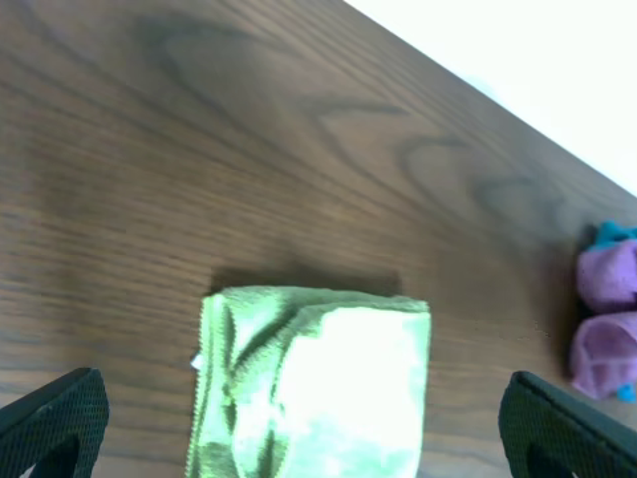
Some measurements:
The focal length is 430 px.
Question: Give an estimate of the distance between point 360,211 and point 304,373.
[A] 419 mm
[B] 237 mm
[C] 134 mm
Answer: [C] 134 mm

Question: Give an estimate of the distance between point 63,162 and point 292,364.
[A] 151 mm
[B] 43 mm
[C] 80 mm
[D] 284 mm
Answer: [A] 151 mm

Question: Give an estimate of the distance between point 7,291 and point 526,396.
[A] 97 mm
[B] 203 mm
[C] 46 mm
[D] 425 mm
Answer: [B] 203 mm

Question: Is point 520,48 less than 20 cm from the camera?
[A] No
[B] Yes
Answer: [A] No

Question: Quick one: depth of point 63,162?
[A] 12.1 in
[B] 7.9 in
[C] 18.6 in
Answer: [B] 7.9 in

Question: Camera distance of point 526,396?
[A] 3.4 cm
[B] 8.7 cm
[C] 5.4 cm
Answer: [B] 8.7 cm

